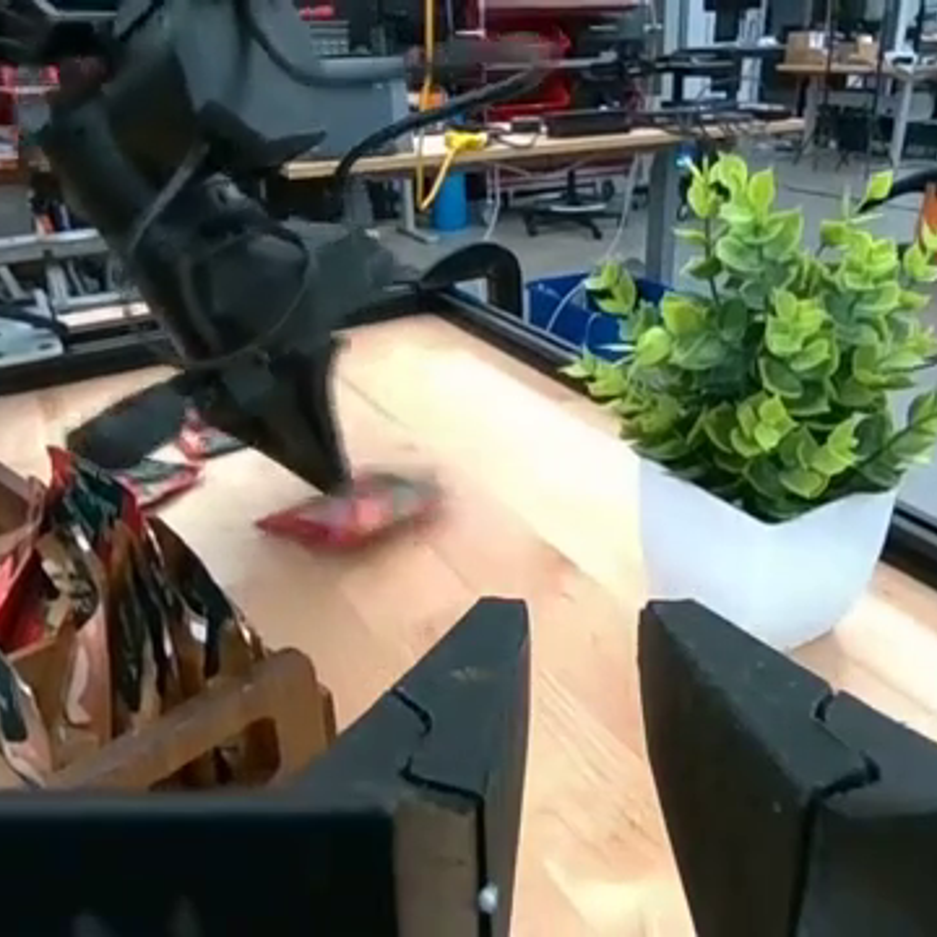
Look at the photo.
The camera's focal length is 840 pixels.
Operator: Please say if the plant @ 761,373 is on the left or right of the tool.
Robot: Right.
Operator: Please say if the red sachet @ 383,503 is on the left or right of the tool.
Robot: Left.
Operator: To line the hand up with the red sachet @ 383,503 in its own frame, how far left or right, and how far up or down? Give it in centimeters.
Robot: 7.1 centimetres to the left, 10.6 centimetres down.
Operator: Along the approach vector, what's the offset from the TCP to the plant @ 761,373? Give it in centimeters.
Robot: 14.4 centimetres.
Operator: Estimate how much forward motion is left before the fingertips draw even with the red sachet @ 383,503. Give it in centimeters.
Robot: 29.0 centimetres.
